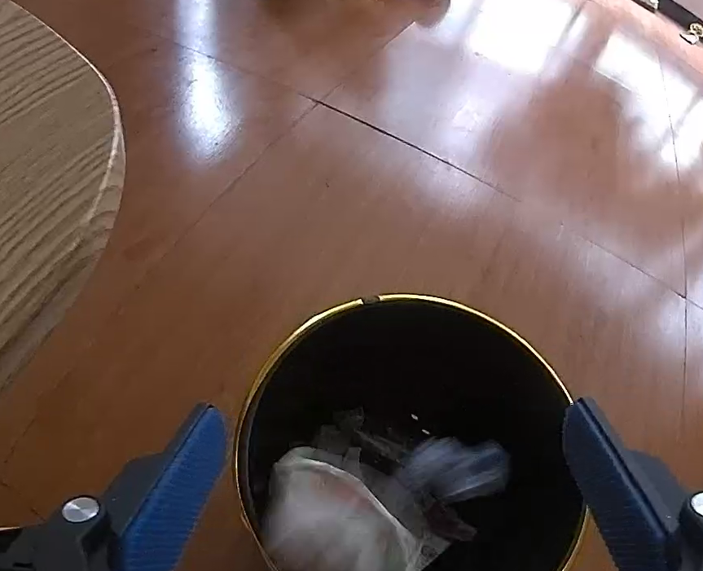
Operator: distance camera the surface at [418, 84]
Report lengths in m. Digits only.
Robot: 1.011
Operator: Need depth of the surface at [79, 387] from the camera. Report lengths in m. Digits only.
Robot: 0.520
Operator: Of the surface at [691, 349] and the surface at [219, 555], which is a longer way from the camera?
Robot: surface at [691, 349]
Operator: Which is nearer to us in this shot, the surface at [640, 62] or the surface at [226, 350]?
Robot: surface at [226, 350]
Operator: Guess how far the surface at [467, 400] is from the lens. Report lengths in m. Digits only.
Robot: 0.434
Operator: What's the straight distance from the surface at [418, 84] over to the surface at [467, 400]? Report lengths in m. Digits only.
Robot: 0.790
